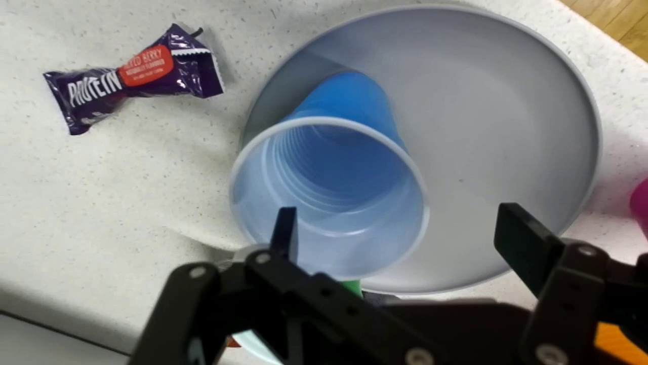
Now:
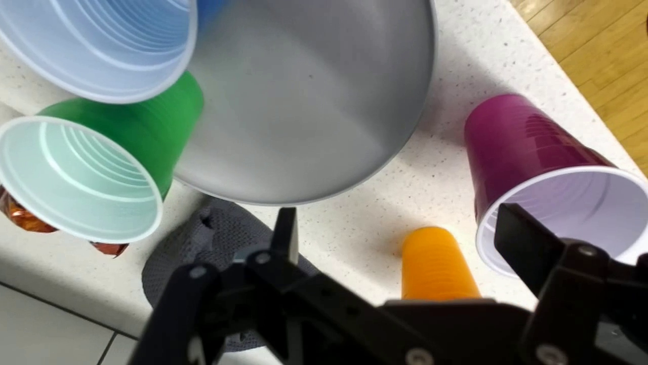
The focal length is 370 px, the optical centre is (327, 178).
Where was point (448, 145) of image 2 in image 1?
[610, 219]
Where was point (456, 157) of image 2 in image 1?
[621, 228]
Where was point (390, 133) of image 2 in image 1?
[548, 218]
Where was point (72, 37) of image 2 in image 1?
hidden
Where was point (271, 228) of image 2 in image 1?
hidden
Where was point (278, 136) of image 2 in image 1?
[429, 233]
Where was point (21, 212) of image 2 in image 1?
hidden
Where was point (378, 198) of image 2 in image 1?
hidden
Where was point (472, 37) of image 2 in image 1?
[634, 122]
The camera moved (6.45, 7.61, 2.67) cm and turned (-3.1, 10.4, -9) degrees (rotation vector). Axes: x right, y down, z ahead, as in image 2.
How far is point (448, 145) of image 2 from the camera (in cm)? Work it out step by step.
In image 1: (610, 219)
Lens distortion: small
Without the rotation = (610, 219) rotated by (3.1, -10.4, 9) degrees = (507, 229)
Disparity in y = 229 - 145 = 84 px
Pixels from centre = 229 - 178 = 51 px
Depth = (focal length × move down - pixels from centre × move ahead) / disparity = (370 × 7.61 - 51 × 2.67) / 84 = (2815.7 - 136.17) / 84 = 2679.53 / 84 = 31.9 cm
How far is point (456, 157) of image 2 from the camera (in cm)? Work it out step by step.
In image 1: (621, 228)
Lens distortion: small
Without the rotation = (621, 228) rotated by (3.1, -10.4, 9) degrees = (515, 238)
Disparity in y = 238 - 157 = 81 px
Pixels from centre = 238 - 178 = 60 px
Depth = (focal length × move down - pixels from centre × move ahead) / disparity = (370 × 7.61 - 60 × 2.67) / 81 = (2815.7 - 160.2) / 81 = 2655.5 / 81 = 32.8 cm
